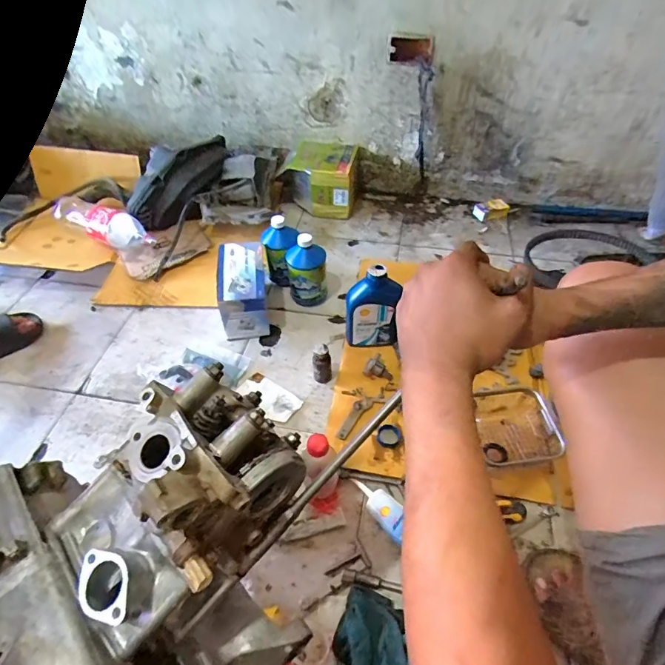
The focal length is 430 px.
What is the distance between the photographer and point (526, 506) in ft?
2.32

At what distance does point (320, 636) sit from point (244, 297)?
58.7cm

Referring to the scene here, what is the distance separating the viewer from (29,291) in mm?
1095

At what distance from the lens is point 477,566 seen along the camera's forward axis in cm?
23.0

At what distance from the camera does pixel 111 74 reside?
4.169 ft

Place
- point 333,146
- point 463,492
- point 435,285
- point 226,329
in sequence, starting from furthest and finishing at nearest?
point 333,146 → point 226,329 → point 435,285 → point 463,492

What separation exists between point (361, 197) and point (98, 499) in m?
1.14

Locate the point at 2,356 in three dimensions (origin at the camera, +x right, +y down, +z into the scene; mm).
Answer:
(-712, 52, 922)

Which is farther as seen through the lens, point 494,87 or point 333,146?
point 333,146

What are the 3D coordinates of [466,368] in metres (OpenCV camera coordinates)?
(0.093, 0.025, 0.298)

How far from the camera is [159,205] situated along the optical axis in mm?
1187

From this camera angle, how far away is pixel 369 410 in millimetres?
807

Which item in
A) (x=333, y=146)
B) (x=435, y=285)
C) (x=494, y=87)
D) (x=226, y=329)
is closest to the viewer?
(x=435, y=285)

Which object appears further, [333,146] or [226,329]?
[333,146]

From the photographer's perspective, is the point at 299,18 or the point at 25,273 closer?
the point at 299,18

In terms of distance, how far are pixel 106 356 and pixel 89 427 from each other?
0.17 meters

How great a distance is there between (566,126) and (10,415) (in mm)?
1539

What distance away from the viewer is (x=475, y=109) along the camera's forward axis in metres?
1.14

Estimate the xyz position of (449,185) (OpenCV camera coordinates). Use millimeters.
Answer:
(360, -454, 1318)

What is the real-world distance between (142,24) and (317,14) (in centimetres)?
50.1

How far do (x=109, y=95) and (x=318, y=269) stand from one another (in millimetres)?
972

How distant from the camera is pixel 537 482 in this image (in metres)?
0.71

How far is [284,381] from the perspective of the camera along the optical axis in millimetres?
879
